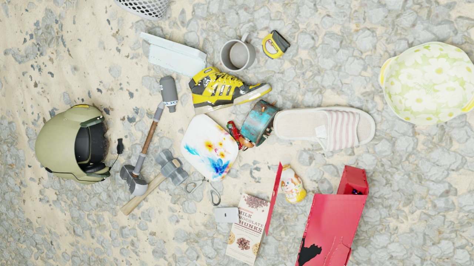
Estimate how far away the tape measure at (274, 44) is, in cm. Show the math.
Edges: (265, 36), (283, 54)
True span across the view ≈ 6.7 cm
Span in the image = √((283 - 265)² + (54 - 36)²) = 25 px
Focal length ≈ 340 px
Distance = focal length × true span / span in the image = 340 × 6.7 / 25 = 91.1 cm
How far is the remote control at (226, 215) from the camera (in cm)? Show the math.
Edges: (214, 215), (239, 214)
True span across the view ≈ 7.6 cm
Span in the image = √((239 - 214)² + (215 - 214)²) = 25 px
Distance = focal length × true span / span in the image = 340 × 7.6 / 25 = 103.4 cm
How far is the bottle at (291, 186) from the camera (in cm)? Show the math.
Edges: (283, 165), (298, 202)
True span across the view ≈ 11.4 cm
Span in the image = √((298 - 283)² + (202 - 165)²) = 40 px
Distance = focal length × true span / span in the image = 340 × 11.4 / 40 = 96.9 cm
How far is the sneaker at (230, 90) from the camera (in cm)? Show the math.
Edges: (193, 105), (270, 85)
True span across the view ≈ 22.2 cm
Span in the image = √((270 - 193)² + (105 - 85)²) = 80 px
Distance = focal length × true span / span in the image = 340 × 22.2 / 80 = 94.3 cm
